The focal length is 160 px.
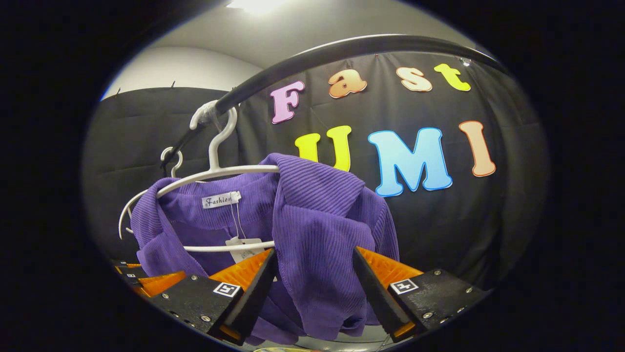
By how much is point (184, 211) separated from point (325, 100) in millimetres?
896

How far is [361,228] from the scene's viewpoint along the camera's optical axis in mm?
152

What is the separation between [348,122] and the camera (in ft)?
2.382

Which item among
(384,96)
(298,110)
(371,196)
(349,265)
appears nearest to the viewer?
(349,265)

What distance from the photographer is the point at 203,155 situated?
107.1 centimetres

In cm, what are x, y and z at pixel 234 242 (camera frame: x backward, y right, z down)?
(-16.0, -9.7, 8.6)

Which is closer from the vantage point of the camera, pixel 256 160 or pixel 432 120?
pixel 432 120

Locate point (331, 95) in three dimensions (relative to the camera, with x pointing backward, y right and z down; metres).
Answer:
(-0.779, 0.102, -0.551)

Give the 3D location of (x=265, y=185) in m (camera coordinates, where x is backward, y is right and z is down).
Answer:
(-0.170, -0.054, 0.007)

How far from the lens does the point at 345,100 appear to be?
29.02 inches

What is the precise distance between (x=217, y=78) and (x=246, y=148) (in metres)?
1.379

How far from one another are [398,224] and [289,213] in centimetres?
60.8

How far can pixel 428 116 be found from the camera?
0.521 m

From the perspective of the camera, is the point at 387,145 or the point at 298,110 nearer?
the point at 387,145

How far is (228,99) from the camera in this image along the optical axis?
0.111m

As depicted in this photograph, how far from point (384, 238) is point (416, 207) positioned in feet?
1.656

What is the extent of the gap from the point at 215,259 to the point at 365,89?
37.29 inches

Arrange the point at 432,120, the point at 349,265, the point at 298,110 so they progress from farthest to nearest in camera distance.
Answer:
1. the point at 298,110
2. the point at 432,120
3. the point at 349,265

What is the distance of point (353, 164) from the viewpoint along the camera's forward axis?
70.5 centimetres

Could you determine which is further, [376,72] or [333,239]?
[376,72]

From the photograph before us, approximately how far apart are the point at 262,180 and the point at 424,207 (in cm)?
64.4

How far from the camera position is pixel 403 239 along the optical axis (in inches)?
21.84

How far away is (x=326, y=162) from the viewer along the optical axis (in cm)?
77.9
